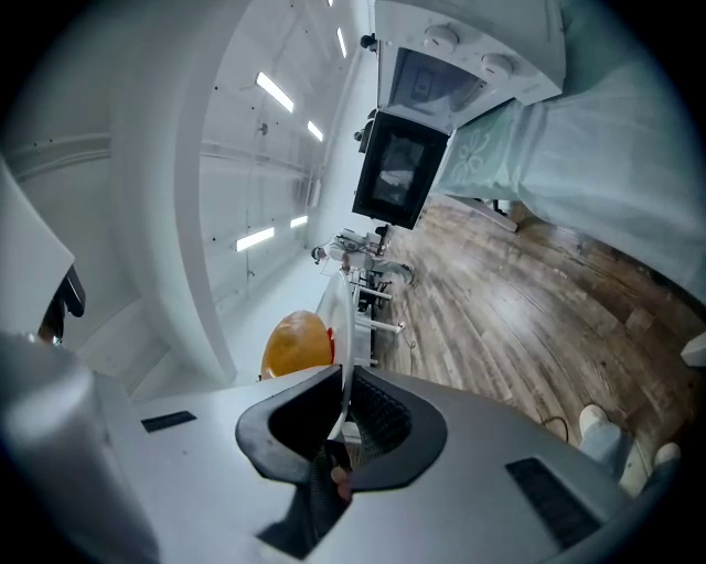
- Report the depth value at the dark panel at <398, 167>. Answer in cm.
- About 47.2 cm
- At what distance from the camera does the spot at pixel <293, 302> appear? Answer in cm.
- About 359.0 cm
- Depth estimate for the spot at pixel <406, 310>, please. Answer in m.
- About 2.374 m
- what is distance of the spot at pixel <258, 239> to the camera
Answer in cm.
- About 300.0 cm
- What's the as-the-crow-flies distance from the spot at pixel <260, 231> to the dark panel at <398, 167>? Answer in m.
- About 3.241 m
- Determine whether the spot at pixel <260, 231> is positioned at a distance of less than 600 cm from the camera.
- Yes
